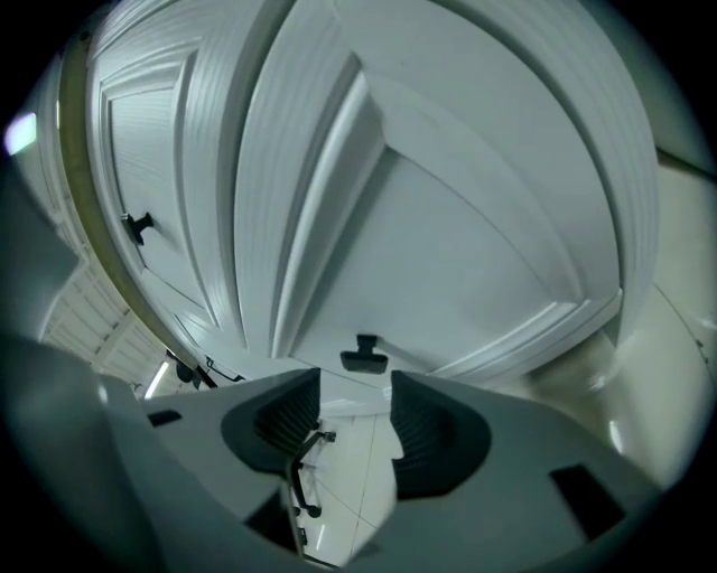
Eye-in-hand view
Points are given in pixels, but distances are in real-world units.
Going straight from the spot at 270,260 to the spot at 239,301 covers 6.3cm.
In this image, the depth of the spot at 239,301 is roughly 11.0cm.
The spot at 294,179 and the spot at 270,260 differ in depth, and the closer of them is the spot at 294,179.
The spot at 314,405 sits 8.5cm from the camera.
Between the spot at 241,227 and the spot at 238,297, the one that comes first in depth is the spot at 241,227.
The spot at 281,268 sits 7.7cm from the camera.
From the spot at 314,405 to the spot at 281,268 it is 8.0cm.
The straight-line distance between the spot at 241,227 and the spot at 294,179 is 3.6cm.
